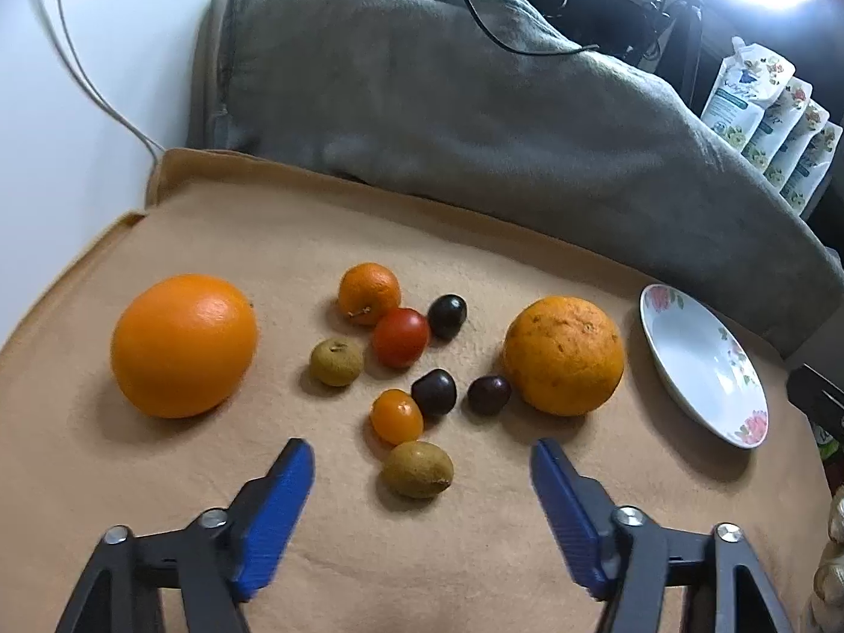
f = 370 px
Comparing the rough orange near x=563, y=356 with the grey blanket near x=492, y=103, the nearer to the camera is the rough orange.
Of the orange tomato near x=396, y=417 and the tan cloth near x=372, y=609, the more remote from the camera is the orange tomato.
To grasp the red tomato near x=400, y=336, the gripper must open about 2.9 cm.
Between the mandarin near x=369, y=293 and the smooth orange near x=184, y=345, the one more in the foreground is the smooth orange.
